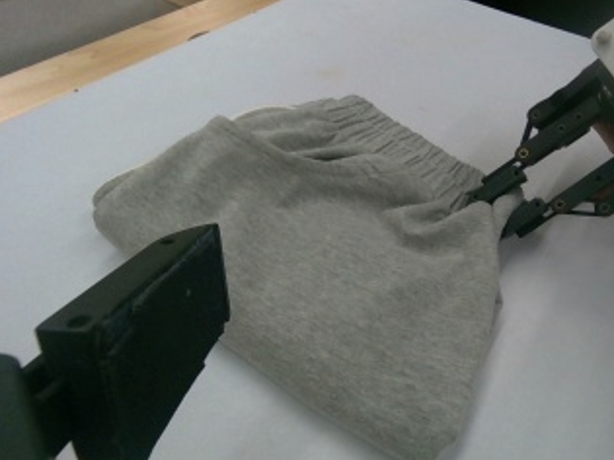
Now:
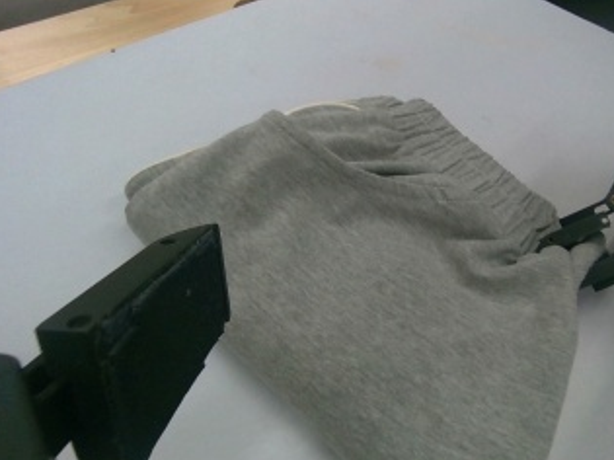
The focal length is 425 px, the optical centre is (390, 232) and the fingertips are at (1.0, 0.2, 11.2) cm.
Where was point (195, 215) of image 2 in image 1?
[155, 212]
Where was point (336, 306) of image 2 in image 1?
[285, 273]
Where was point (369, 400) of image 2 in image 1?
[318, 344]
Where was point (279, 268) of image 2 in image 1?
[233, 246]
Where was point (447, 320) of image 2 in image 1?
[385, 273]
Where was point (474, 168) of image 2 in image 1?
[405, 146]
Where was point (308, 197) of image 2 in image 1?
[256, 186]
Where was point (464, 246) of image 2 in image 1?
[399, 211]
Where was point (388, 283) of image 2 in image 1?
[332, 249]
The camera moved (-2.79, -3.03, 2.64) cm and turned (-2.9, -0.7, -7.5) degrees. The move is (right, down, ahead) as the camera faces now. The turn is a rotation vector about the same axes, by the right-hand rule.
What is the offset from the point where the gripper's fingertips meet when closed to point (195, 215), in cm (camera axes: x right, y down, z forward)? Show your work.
In image 1: (155, 212)
Lens distortion: small
Without the rotation = (155, 212) rotated by (2.9, 0.7, 7.5) degrees = (166, 160)
Parallax in y = 160 - 215 = -55 px
Pixels from centre = 160 - 232 = -72 px
Depth = (focal length · move down - pixels from centre · move ahead) / parallax = (425 · (-3.03) - (-72) · 2.64) / (-55) = (-1287.75 - (-190.08)) / (-55) = -1097.67 / (-55) = 20.0 cm
Right of the camera = (x - centre x) · depth / focal length = (195 - 390) · 20.0 / 425 = -9.2 cm
Down from the camera = (y - centre y) · depth / focal length = (215 - 232) · 20.0 / 425 = -0.8 cm
From the fingertips = (right, down, depth) - fingertips = (-9.2, -0.8, 20.0) - (1.0, 0.2, 11.2) = (-10.2, -1.0, 8.8) cm
If I closed now, would that point be between the fingertips? no
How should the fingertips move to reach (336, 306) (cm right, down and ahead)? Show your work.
In image 1: (285, 273)
Lens distortion: small
Without the rotation = (285, 273) rotated by (2.9, 0.7, 7.5) degrees = (288, 238)
Parallax in y = 238 - 306 = -68 px
Pixels from centre = 238 - 232 = 6 px
Depth = (focal length · move down - pixels from centre · move ahead) / parallax = (425 · (-3.03) - 6 · 2.64) / (-68) = (-1287.75 - 15.84) / (-68) = -1303.59 / (-68) = 19.2 cm
Right of the camera = (x - centre x) · depth / focal length = (336 - 390) · 19.2 / 425 = -2.4 cm
Down from the camera = (y - centre y) · depth / focal length = (306 - 232) · 19.2 / 425 = 3.3 cm
From the fingertips = (right, down, depth) - fingertips = (-2.4, 3.3, 19.2) - (1.0, 0.2, 11.2) = (-3.4, 3.1, 8.0) cm
If I closed now, would that point be between the fingertips? no
